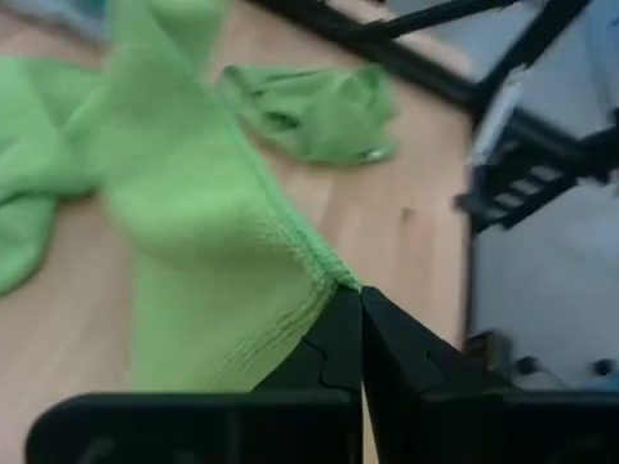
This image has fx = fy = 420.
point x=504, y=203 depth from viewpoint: 0.789 m
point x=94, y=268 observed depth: 0.354 m
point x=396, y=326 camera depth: 0.080 m
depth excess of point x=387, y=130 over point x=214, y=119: 0.419 m
